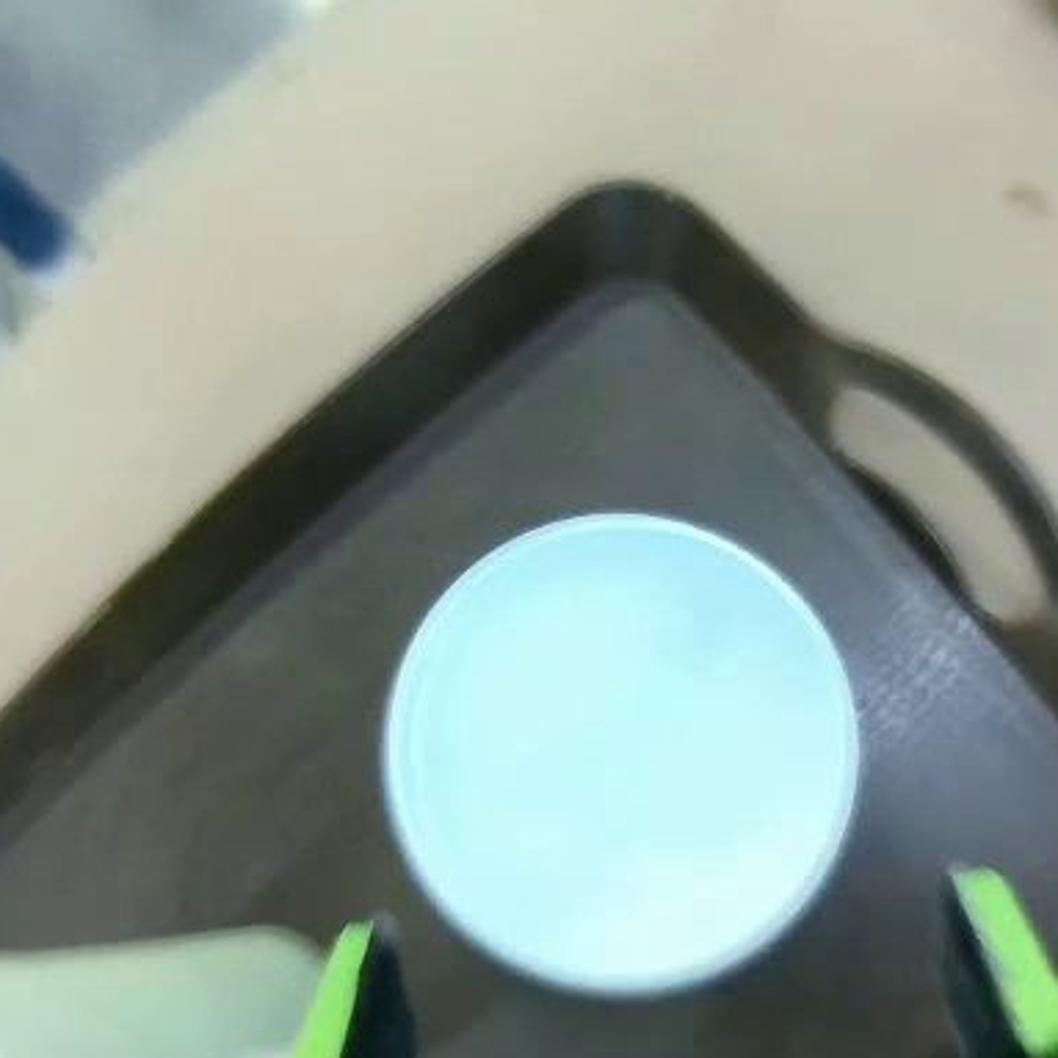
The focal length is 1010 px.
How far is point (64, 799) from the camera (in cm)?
32.3
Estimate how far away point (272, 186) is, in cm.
35.2
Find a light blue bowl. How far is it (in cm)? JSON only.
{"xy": [620, 730], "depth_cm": 23.6}
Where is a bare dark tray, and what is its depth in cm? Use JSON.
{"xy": [178, 780], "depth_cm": 31.4}
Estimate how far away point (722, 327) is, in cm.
30.1
